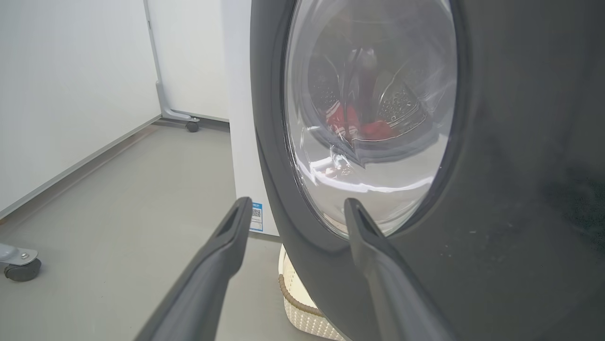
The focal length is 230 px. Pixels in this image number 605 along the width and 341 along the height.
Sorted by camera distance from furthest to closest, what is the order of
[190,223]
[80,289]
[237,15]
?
[190,223] → [80,289] → [237,15]

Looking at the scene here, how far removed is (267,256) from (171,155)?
2.174 feet

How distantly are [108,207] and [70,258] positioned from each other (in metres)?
0.186

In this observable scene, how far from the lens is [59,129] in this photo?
2.229 ft

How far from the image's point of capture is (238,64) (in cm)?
38.4

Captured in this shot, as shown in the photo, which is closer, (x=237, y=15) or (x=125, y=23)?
(x=237, y=15)

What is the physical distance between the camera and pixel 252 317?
0.477m

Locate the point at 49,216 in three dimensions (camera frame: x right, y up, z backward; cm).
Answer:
(-72.1, -9.4, -61.6)

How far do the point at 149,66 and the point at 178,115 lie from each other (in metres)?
0.217

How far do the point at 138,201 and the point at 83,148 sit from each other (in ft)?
1.002

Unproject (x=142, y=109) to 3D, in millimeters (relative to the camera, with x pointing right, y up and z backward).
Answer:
(-668, 308, -933)

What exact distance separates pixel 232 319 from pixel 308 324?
18.3 centimetres

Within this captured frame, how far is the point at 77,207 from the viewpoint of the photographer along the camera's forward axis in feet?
2.157

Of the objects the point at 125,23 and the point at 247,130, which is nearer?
the point at 247,130

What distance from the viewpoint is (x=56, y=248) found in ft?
1.766

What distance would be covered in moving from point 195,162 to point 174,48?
45.6 centimetres

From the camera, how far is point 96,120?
775 millimetres

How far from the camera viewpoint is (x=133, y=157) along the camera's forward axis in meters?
0.913

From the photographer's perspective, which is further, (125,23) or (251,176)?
(125,23)

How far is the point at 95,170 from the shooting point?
0.815 metres

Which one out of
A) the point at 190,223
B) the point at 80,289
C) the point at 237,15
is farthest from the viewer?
the point at 190,223

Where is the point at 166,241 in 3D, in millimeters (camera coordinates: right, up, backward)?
(-363, -154, -604)

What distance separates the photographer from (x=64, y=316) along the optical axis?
1.383 feet
